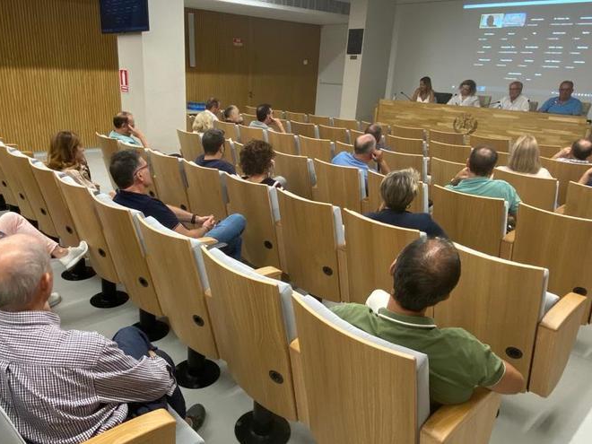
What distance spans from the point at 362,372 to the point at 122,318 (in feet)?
6.95

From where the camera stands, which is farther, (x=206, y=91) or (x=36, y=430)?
(x=206, y=91)

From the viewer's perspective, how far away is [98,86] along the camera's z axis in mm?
8112

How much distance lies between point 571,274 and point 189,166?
8.55ft

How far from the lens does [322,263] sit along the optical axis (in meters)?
2.63

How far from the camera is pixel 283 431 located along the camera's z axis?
197cm

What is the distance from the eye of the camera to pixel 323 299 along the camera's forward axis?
292 centimetres

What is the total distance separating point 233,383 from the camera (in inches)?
90.2

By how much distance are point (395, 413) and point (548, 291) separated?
6.29 feet

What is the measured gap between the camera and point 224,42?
10395mm

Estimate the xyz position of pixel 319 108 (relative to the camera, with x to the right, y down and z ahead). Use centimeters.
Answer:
(70, -344, 1318)

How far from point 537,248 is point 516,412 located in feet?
3.04

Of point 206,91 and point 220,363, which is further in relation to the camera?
point 206,91

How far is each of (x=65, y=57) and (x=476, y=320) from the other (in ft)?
26.9

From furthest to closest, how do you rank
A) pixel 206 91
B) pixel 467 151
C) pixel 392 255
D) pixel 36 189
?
pixel 206 91 > pixel 467 151 > pixel 36 189 > pixel 392 255

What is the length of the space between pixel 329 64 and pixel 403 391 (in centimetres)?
1268

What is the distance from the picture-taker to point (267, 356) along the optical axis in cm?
160

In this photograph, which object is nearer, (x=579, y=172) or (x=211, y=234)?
(x=211, y=234)

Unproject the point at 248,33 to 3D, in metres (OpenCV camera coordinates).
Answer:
(-1.19, -4.73, 10.86)

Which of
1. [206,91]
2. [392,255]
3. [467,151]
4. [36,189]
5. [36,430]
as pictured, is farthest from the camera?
[206,91]

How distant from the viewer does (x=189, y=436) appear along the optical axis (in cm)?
143

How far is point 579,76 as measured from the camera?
871 cm

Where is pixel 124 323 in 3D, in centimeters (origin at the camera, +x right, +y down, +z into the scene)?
(-112, 66, 277)
